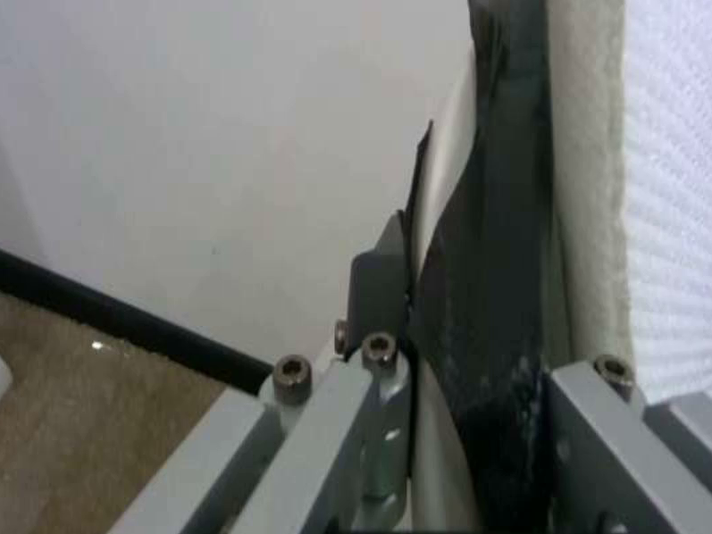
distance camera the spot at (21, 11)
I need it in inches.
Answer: 17.0 inches
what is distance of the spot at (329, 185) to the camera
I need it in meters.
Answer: 0.498 meters
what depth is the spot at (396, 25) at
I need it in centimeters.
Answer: 40.3 centimeters
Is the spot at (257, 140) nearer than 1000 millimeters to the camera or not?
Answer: yes
